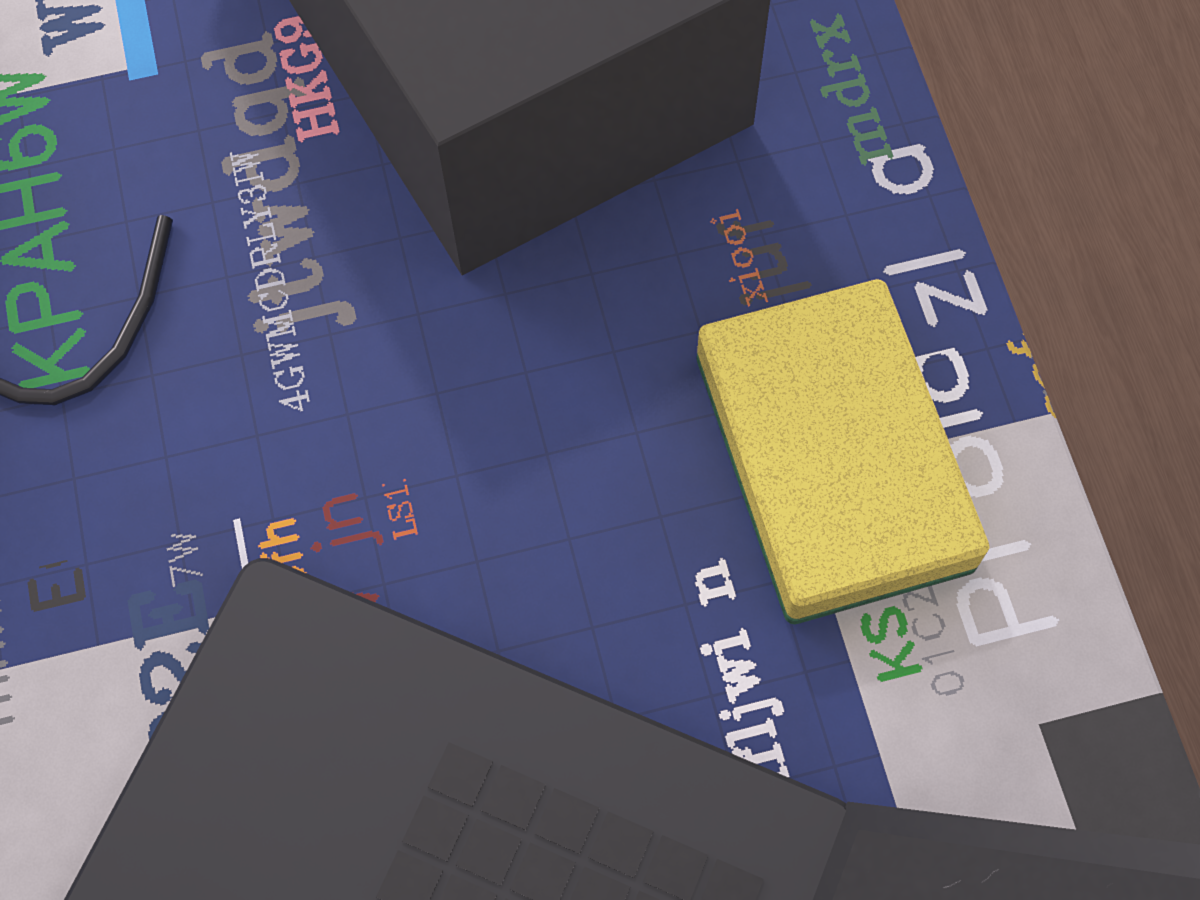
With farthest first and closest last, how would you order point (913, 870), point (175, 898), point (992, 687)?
point (992, 687) > point (175, 898) > point (913, 870)

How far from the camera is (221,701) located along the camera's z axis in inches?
21.98

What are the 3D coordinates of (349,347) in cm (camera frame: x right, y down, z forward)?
(-9.3, -3.8, 62.0)

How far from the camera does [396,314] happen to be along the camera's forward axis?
625 millimetres

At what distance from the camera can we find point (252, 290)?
62.9 centimetres

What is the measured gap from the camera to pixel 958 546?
0.562m

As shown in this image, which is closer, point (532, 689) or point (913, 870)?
point (913, 870)

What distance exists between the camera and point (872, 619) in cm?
57.9

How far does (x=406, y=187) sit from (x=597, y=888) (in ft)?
0.900

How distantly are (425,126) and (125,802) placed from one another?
0.791ft

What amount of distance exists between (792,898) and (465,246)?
0.839 ft

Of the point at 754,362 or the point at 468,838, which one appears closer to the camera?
the point at 468,838

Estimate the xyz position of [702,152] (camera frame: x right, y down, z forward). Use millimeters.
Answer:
(40, -115, 649)

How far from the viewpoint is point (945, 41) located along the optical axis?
1.563 metres

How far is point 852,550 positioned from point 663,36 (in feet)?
0.603

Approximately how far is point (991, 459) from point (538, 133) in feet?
0.649

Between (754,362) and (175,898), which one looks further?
(754,362)

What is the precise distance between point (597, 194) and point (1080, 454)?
34.63 inches

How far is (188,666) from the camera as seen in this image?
57.5 centimetres

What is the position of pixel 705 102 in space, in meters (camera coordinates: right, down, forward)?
(0.039, -0.128, 0.617)

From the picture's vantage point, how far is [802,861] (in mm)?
537

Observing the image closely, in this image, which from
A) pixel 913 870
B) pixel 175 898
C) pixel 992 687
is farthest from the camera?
pixel 992 687

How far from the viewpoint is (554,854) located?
537 mm
